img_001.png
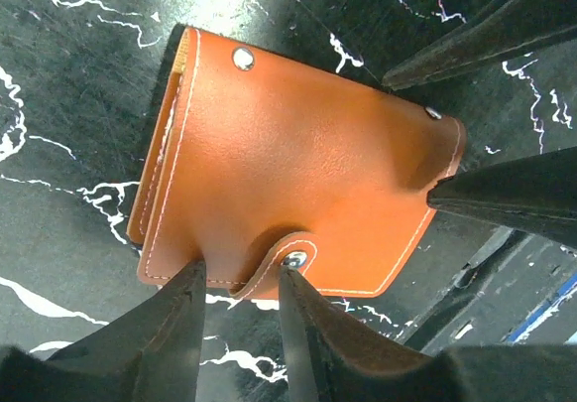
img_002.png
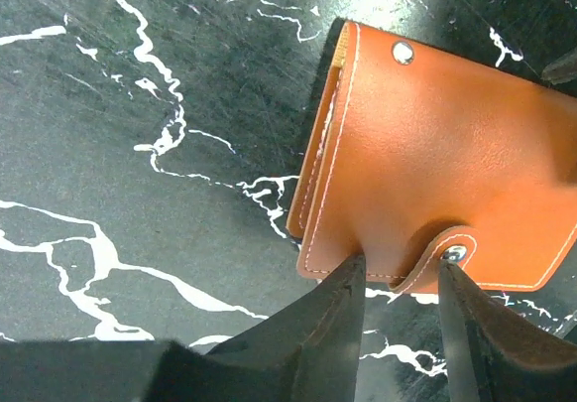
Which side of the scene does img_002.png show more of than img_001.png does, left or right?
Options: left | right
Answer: left
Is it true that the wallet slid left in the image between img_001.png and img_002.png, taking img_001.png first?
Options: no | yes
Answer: no
